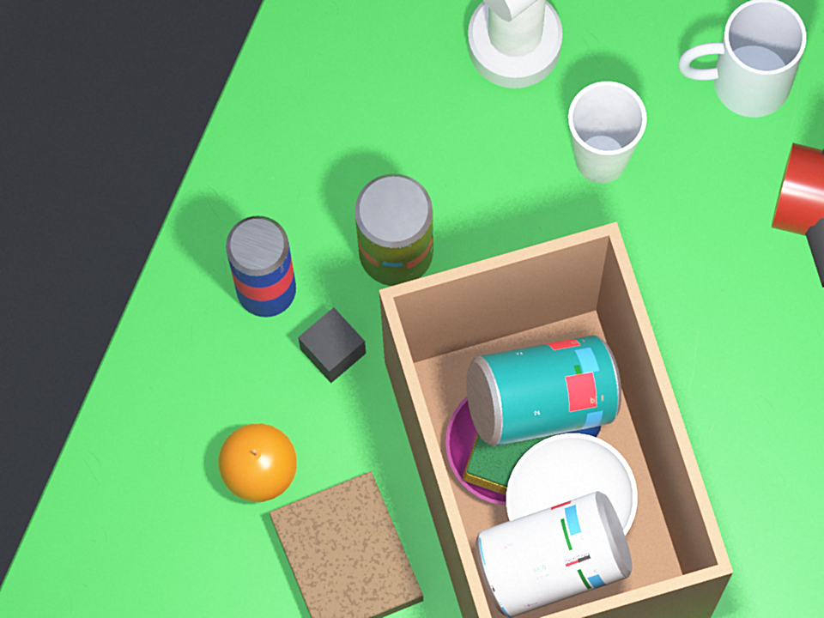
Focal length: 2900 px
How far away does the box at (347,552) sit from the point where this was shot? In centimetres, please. 247
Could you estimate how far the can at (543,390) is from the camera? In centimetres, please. 233
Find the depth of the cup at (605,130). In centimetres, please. 258
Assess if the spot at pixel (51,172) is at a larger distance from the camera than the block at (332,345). Yes
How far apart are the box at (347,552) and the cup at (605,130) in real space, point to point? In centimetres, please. 45
